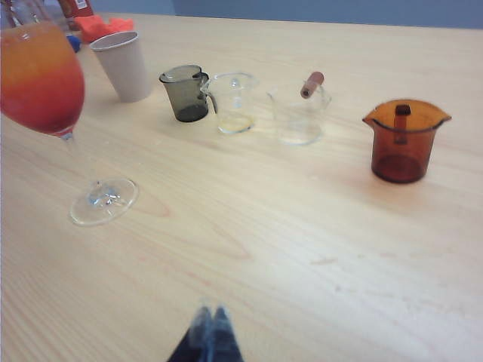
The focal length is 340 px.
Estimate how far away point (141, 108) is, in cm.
54.7
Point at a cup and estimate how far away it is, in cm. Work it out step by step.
Location: (118, 49)
Edge pixels: (112, 34), (129, 102)
Size in the image = √((129 − 112)² + (102 − 34)²) = 70 px
Actual size ≈ 11.1 cm
Depth = focal length × actual size ÷ size in the image = 340 × 11.1 ÷ 70 = 53.9 cm
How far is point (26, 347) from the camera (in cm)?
25.6
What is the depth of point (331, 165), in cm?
36.4
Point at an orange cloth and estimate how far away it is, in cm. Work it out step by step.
Location: (93, 26)
Edge pixels: (81, 29), (133, 25)
Size in the image = √((133 − 81)² + (29 − 25)²) = 52 px
Actual size ≈ 13.7 cm
Depth = focal length × actual size ÷ size in the image = 340 × 13.7 ÷ 52 = 89.6 cm
